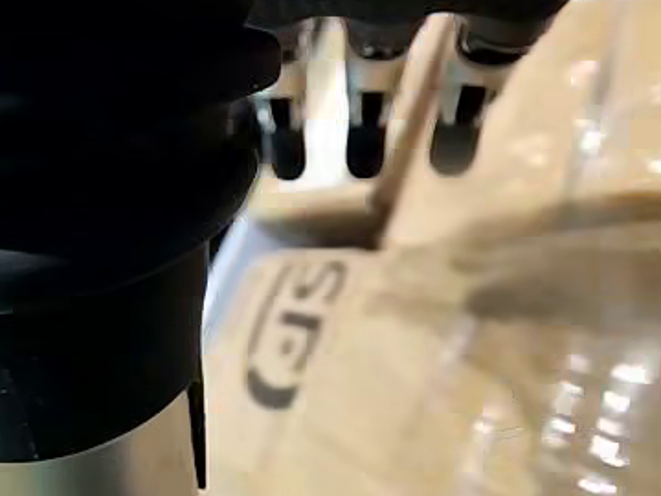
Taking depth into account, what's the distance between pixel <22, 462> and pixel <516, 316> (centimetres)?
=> approximately 9.6 centimetres
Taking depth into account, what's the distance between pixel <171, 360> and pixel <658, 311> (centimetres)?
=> approximately 8.6 centimetres
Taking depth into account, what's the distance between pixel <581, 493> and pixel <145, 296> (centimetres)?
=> approximately 8.2 centimetres
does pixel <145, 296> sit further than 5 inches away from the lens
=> no
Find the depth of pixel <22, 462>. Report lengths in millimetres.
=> approximately 69 millimetres
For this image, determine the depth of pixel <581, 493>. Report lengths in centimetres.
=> approximately 10.0 centimetres
